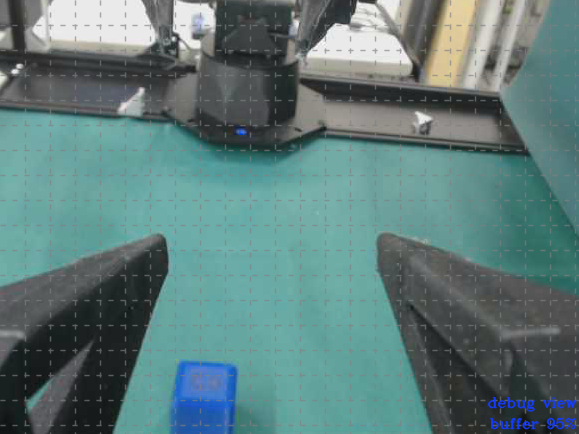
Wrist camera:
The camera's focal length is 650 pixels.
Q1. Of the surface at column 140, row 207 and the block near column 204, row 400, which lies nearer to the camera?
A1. The block near column 204, row 400.

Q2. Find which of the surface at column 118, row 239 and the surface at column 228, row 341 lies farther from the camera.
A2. The farther one is the surface at column 118, row 239.

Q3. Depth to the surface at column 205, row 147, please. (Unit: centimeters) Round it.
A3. The surface at column 205, row 147 sits about 72 cm away.

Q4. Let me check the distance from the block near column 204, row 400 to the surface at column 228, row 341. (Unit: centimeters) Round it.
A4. Estimated: 10 cm.

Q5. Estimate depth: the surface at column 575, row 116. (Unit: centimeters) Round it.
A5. It's 70 cm away.

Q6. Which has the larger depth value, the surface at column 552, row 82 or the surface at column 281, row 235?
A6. That would be the surface at column 552, row 82.

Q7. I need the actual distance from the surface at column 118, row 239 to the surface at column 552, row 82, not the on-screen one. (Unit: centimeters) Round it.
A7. About 52 cm.

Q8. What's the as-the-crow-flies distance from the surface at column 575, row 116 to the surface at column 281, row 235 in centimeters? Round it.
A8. ~35 cm

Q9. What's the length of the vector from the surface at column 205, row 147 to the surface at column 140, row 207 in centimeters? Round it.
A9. The distance is about 13 cm.

